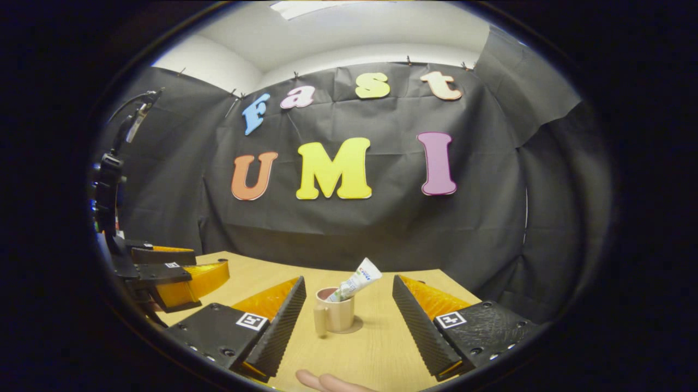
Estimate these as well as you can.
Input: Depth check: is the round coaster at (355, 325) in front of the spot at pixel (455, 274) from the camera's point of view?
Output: yes
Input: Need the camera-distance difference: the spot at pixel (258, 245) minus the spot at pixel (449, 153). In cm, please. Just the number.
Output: 17.7
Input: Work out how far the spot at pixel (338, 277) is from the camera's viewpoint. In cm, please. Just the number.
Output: 63.3
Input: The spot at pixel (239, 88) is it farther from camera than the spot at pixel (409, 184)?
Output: yes
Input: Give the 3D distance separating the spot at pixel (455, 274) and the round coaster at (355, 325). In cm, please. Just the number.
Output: 53.4
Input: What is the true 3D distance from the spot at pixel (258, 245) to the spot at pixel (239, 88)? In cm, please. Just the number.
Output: 169.3
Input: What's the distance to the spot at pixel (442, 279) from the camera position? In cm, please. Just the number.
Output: 53.2
